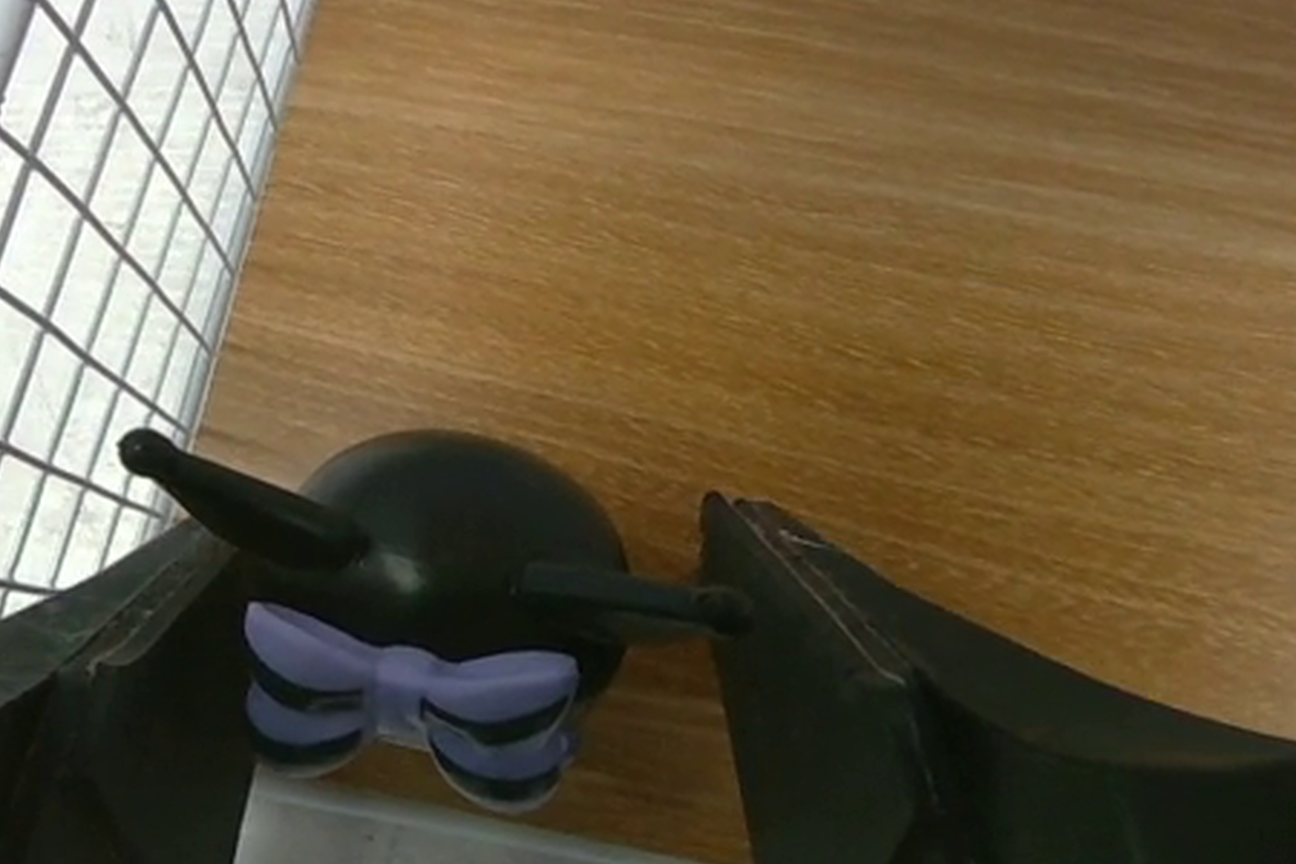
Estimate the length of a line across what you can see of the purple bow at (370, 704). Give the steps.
Actual size ≈ 2.9 cm
Opposite edges: (255, 685), (574, 738)
Size in the image = √((574 − 255)² + (738 − 685)²) = 323 px
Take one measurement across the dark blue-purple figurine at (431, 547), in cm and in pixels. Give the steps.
Actual size ≈ 3.0 cm
Opposite edges: (396, 742), (452, 433)
Size in the image = √((452 − 396)² + (742 − 433)²) = 314 px
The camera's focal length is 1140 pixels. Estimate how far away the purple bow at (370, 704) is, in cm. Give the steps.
Distance from the camera = focal length × actual size / size in the image = 1140 × 2.9 / 323 = 10.2 cm
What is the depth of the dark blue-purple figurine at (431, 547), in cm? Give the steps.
Distance from the camera = focal length × actual size / size in the image = 1140 × 3.0 / 314 = 10.9 cm
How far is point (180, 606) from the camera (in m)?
0.109
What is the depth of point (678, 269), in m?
0.166
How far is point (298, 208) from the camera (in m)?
0.172
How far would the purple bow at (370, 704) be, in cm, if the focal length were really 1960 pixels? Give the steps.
Distance from the camera = focal length × actual size / size in the image = 1960 × 2.9 / 323 = 17.6 cm
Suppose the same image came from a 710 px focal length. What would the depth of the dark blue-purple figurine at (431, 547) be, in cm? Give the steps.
Distance from the camera = focal length × actual size / size in the image = 710 × 3.0 / 314 = 6.8 cm
